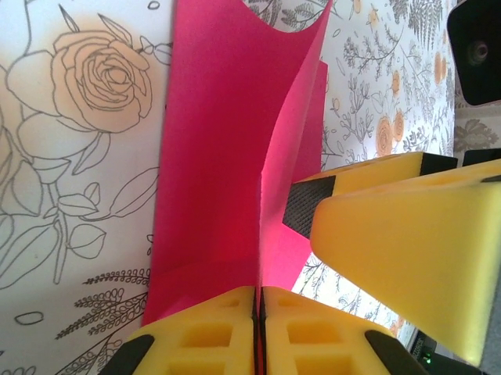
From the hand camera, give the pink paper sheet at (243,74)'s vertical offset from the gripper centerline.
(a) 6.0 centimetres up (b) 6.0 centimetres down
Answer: a
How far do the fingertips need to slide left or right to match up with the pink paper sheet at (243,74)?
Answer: 0.6 centimetres to the left.
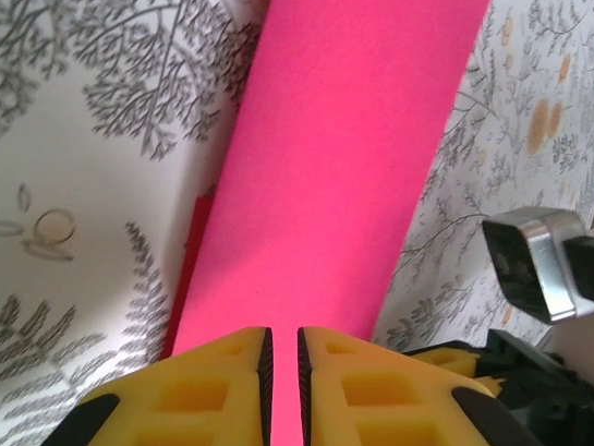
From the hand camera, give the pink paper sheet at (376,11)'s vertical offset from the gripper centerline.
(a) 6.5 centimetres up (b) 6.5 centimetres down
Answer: a
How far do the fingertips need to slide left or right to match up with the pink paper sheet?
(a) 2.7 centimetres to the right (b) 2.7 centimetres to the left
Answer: a
